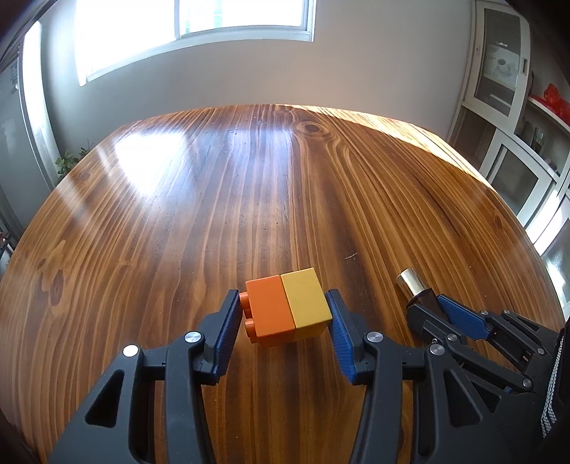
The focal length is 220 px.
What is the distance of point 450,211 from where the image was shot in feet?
0.789

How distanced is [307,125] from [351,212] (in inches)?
10.27

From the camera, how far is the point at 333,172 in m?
0.274

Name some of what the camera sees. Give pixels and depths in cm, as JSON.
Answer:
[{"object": "yellow brick", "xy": [306, 303], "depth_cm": 10.5}, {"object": "orange brick", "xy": [268, 310], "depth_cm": 10.3}, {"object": "wooden table", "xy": [213, 196], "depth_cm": 23.1}]

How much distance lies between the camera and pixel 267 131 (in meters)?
0.363

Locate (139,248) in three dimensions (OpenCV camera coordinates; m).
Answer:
(-0.135, 0.010, 0.178)

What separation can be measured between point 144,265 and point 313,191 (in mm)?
192

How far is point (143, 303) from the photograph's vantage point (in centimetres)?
14.3

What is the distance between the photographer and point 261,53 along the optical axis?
75.3 centimetres

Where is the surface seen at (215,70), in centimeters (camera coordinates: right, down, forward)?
(-31.6, -80.8, 79.5)

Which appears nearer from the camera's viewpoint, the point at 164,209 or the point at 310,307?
the point at 310,307

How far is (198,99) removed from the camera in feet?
2.915

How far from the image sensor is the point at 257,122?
0.394 meters

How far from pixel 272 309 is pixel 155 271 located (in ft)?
0.393

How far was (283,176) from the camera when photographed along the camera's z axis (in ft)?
0.856

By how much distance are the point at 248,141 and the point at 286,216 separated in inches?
7.33

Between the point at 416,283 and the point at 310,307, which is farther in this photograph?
the point at 416,283

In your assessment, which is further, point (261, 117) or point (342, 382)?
point (261, 117)
